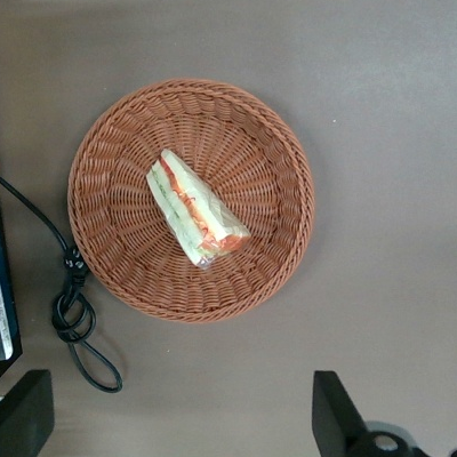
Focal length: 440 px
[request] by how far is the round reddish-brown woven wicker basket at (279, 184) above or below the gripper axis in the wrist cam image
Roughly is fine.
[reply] Jog 50mm up.
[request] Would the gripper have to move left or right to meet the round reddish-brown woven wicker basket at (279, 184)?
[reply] The round reddish-brown woven wicker basket at (279, 184)? right.
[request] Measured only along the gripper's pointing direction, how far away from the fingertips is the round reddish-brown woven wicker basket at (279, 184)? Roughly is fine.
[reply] 397mm along the approach axis.
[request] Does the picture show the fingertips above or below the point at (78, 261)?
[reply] In the picture, the fingertips are below the point at (78, 261).
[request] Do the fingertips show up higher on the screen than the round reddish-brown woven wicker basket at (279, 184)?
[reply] No.
